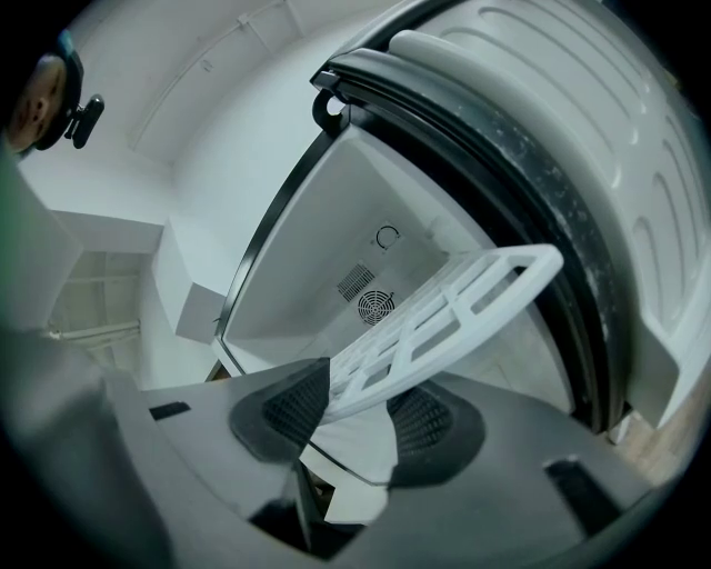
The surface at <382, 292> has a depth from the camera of 13.6 in.
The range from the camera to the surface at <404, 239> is 12.4 in.
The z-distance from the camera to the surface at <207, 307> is 23.8 in.
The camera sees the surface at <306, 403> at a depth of 3.2 in.
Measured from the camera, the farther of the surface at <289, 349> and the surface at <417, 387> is the surface at <289, 349>.
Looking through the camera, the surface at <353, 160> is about 5.4 in away.
